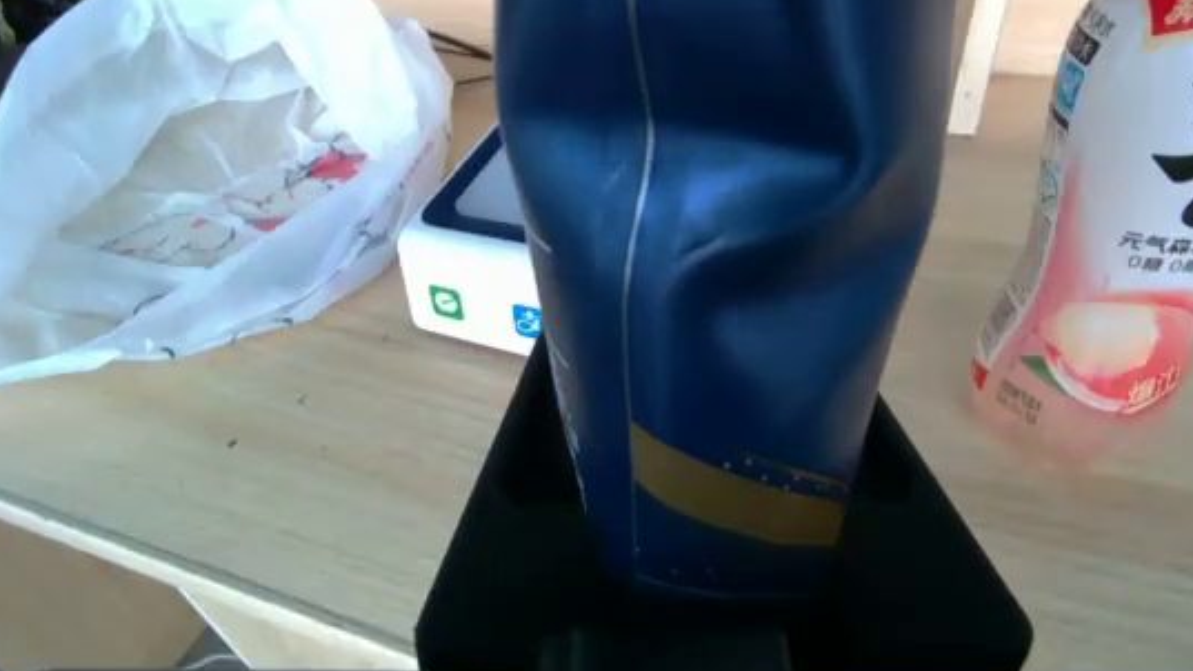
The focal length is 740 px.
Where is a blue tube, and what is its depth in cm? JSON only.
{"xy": [729, 223], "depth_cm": 5.0}
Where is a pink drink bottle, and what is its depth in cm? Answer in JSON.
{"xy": [1140, 201], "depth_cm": 20.0}
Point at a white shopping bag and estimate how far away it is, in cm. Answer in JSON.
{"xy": [187, 134], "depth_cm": 55.1}
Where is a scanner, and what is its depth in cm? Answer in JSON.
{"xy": [476, 265], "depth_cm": 31.9}
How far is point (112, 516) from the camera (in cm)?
31.1
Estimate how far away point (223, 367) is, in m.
0.369
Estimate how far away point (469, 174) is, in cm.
36.3
